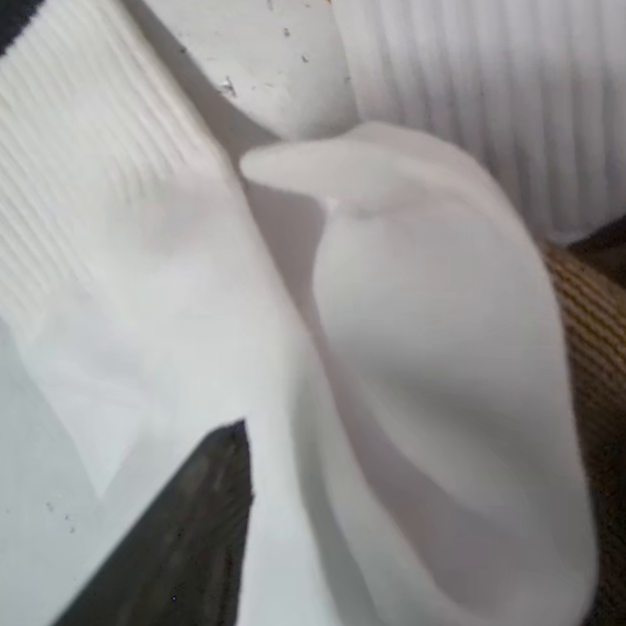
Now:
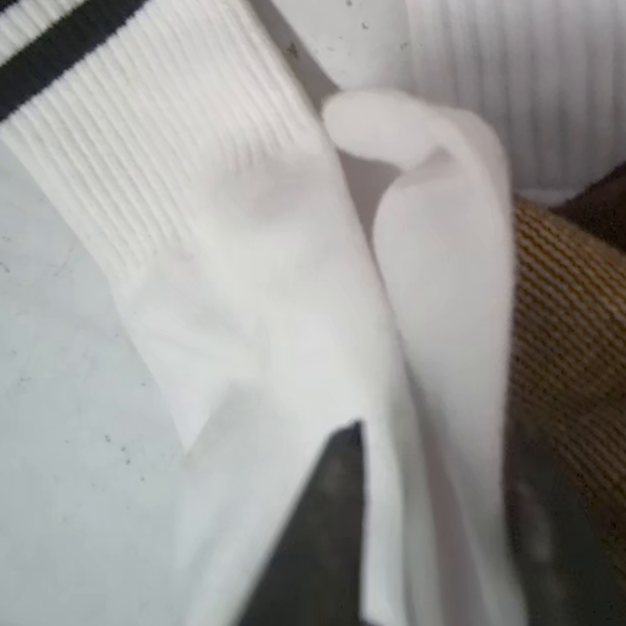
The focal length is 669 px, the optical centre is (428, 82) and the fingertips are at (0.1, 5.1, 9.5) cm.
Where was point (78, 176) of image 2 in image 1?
out of view
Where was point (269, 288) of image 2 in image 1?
[172, 323]
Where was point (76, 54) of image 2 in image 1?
out of view
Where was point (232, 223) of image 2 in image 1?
[129, 258]
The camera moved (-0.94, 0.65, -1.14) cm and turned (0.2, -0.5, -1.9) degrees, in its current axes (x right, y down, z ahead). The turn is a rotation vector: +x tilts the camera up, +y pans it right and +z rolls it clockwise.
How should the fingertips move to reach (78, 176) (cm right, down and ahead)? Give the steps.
In image 1: out of view, so can't triangulate
Estimated depth ≈ 14.6 cm
Right of the camera ≈ -7.6 cm
Down from the camera ≈ 1.9 cm
Offset = (right, down, depth) - fingertips = (-7.6, 1.9, 14.6) - (0.1, 5.1, 9.5) = (-7.7, -3.2, 5.1) cm
Would the fingertips close on that exact spot? no
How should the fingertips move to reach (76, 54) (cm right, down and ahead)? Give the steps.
In image 1: out of view, so can't triangulate
Estimated depth ≈ 14.5 cm
Right of the camera = (x - centre x) · depth / focal length = (76 - 428) · 14.5 / 669 = -7.6 cm
Down from the camera = (y - centre y) · depth / focal length = (54 - 82) · 14.5 / 669 = -0.6 cm
Offset = (right, down, depth) - fingertips = (-7.6, -0.6, 14.5) - (0.1, 5.1, 9.5) = (-7.7, -5.7, 5.0) cm
Would the fingertips close on that exact spot? no
